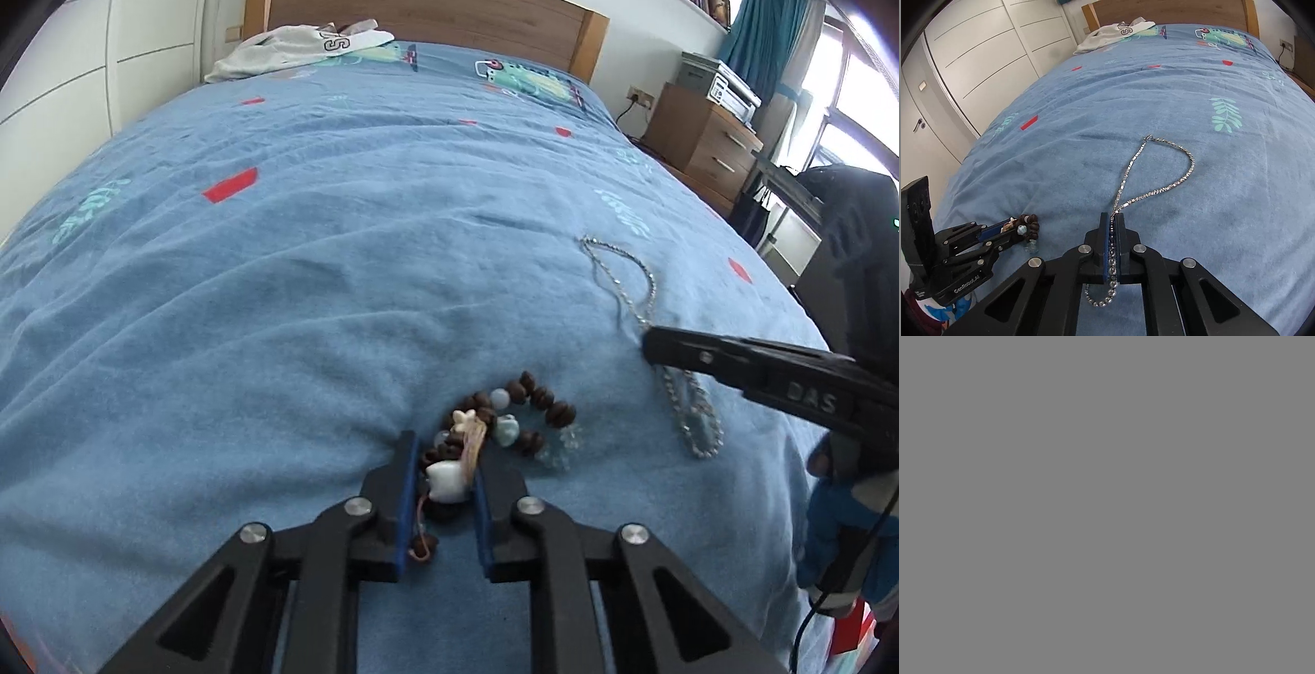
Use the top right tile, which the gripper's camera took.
Operator: What's the z-distance of the spot at pixel (1132, 281) from the camera, in cm?
Robot: 6.6
Operator: Estimate depth: the spot at pixel (1006, 112). [cm]
Robot: 48.1
Operator: camera to the spot at pixel (1155, 71) distance pls
[cm]
Robot: 27.7
Operator: Which object has the greater depth, the spot at pixel (1099, 99) or the spot at pixel (1043, 176)?
Robot: spot at pixel (1099, 99)
Operator: The spot at pixel (1054, 117) is how far from the camera, in cm?
Robot: 25.7
Operator: Find the distance between the spot at pixel (1137, 106) and the camera. [cm]
Robot: 20.9
